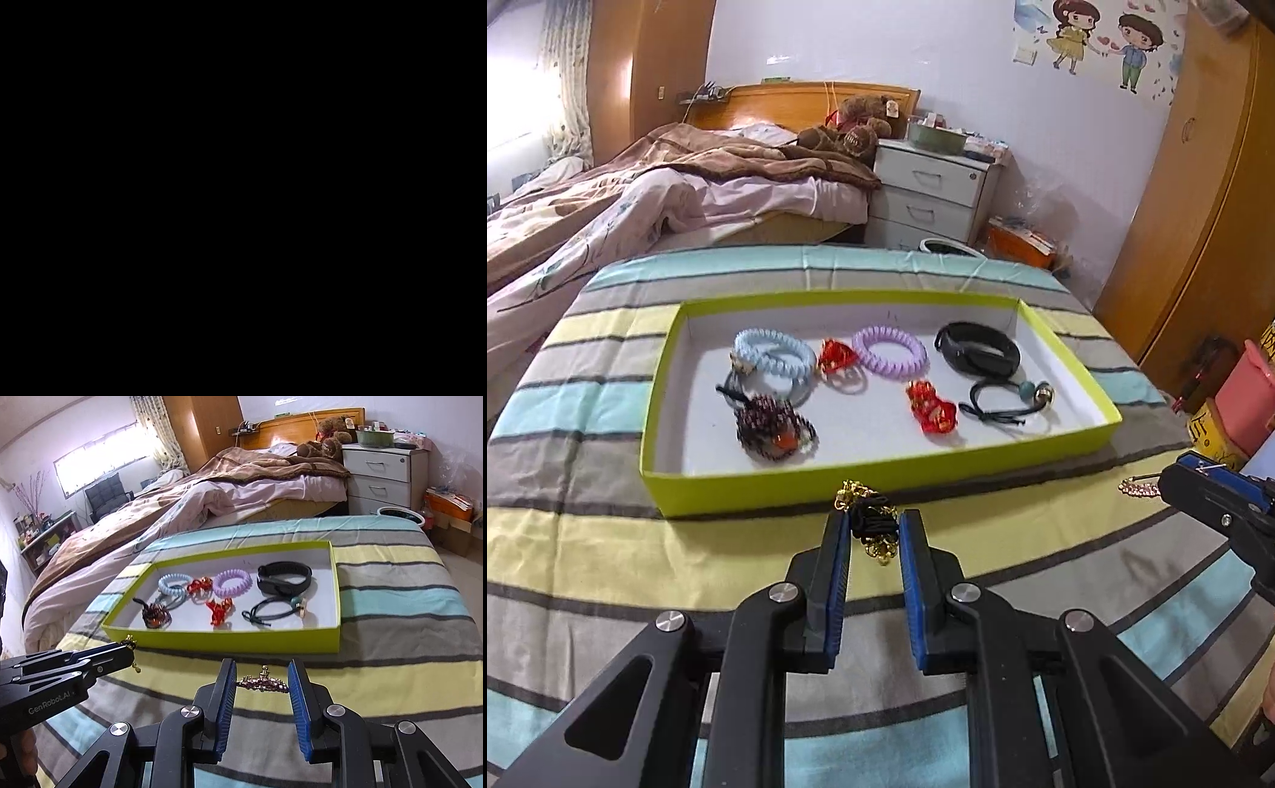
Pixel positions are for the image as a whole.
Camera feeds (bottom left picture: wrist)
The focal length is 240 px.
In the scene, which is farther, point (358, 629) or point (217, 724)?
point (358, 629)

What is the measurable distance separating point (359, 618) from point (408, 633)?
0.171 ft

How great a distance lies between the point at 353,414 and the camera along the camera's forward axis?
112.0cm

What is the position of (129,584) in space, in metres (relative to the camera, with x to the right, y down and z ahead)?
(-0.210, -0.016, 0.411)

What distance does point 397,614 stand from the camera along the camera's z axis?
198mm

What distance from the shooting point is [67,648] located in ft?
0.984

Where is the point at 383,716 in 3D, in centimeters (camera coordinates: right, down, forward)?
(10.3, 9.0, 13.3)

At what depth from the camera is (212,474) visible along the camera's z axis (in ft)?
6.316

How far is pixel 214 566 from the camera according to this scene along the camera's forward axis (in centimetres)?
34.9

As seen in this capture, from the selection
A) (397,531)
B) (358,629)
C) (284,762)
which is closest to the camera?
(284,762)

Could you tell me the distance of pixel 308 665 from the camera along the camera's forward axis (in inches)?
7.50

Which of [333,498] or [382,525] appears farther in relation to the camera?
[333,498]

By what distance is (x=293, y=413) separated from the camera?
5.324 feet

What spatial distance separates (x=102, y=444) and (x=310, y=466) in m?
2.635

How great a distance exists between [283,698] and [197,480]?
2.030 m

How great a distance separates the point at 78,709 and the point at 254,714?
0.216 m

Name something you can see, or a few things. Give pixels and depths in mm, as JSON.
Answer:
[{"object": "striped bedspread", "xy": [397, 680], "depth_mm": 150}, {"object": "small rose-gold rhinestone clip", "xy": [264, 682], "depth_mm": 126}]

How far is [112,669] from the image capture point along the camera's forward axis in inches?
6.60
